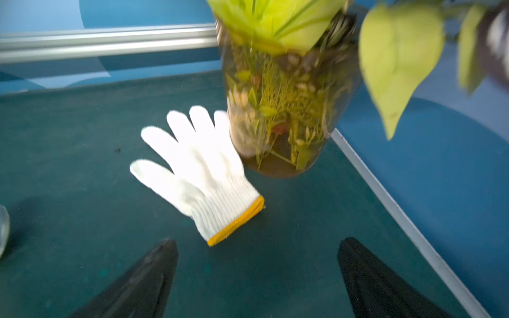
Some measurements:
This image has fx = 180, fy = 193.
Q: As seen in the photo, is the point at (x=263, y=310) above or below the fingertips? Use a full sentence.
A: The point at (x=263, y=310) appears below the fingertips in the photo.
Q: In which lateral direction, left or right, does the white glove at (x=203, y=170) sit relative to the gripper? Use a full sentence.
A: To grasp the white glove at (x=203, y=170), the jaws have to slide left.
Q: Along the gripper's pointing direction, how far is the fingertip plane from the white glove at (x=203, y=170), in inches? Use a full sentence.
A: The approach-axis offset between the TCP and the white glove at (x=203, y=170) is 5.8 inches.
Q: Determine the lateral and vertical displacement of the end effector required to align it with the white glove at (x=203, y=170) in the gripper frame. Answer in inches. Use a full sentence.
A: To center the white glove at (x=203, y=170) on the tool axis, the gripper moves 2.9 inches to the left and 1.6 inches down.
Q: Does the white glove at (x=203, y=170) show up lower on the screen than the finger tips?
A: No.
